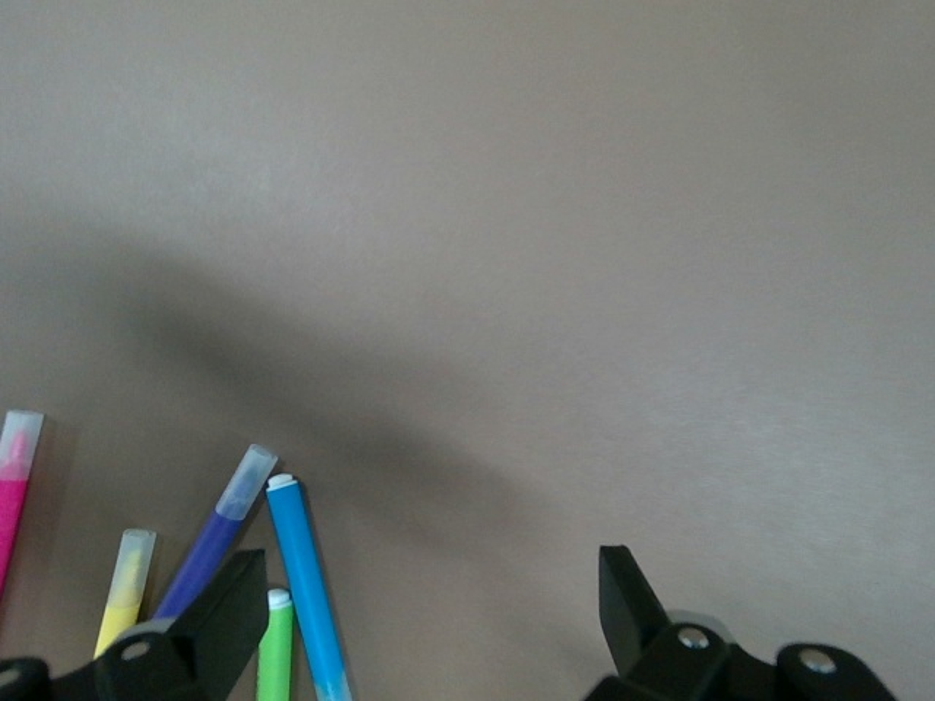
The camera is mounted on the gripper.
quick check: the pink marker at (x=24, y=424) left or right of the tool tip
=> left
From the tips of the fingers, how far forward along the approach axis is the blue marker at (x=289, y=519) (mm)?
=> 100
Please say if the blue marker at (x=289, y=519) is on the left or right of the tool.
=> left
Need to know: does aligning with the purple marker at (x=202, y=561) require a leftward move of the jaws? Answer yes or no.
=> Yes.
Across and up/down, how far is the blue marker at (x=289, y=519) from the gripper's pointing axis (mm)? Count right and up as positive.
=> -74, -31
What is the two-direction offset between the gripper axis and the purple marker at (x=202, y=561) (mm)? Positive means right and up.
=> -118, -53
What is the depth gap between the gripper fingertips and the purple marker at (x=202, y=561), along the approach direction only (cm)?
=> 10.2
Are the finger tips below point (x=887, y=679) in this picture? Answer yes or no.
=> No.
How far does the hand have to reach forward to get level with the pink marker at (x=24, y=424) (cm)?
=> 13.5
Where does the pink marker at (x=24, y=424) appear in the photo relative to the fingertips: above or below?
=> Above.
